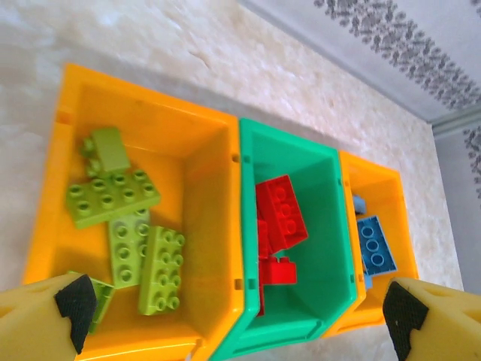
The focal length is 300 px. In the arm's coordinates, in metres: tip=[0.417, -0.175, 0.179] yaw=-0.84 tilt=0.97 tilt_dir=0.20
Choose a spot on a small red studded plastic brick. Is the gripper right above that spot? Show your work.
Small red studded plastic brick: at (278, 206)
Where the gripper would land: (115, 287)
Error right in the picture ≈ 0.131 m
Error up in the picture ≈ 0.072 m
Picture right, in the arm's axes = (cos(yaw), sin(yaw)) = (cos(-0.84), sin(-0.84)) = (0.667, -0.745)
Picture up, in the arm's axes = (-sin(yaw), cos(yaw)) = (0.745, 0.667)
Move = error right × picture right + error up × picture up = 0.131 × (0.667, -0.745) + 0.072 × (0.745, 0.667) = (0.141, -0.050) m
New position = tip + move = (0.417, -0.175) + (0.141, -0.050) = (0.558, -0.225) m
Distance to move = √(0.141² + (-0.050)²) = 0.150 m
Lined up (within 0.02 m)? 0.150 ≥ 0.02, so no
